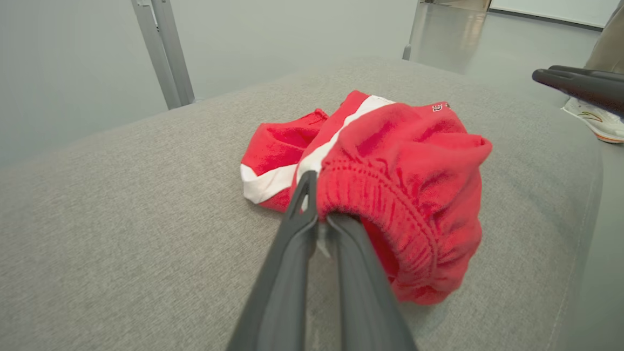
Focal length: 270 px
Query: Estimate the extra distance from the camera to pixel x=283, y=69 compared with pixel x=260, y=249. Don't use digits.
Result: Sixty-three centimetres.
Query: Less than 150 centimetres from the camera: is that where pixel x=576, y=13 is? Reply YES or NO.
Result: NO.
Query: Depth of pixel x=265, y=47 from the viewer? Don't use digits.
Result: Seventy-four centimetres.
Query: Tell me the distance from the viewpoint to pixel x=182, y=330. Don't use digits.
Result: Fifteen centimetres.
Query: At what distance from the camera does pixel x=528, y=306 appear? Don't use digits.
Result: Eighteen centimetres.
